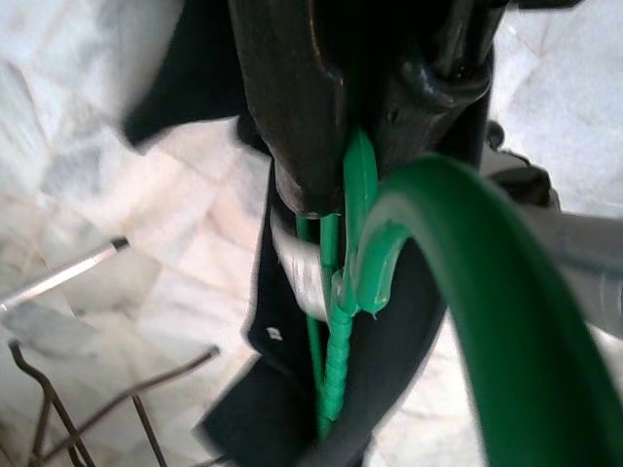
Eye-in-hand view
In terms of depth, which comes first from the camera: point column 591, row 351 or point column 211, row 233?
point column 591, row 351
Let me know the depth of point column 550, row 64. Give it in inches.
28.0
If you measured straight from point column 207, row 248 to point column 591, row 351 with a ruler, what would you get? Give it in inches.
36.9
Depth of point column 548, row 139 from the viewer? Give it in inches.
30.3
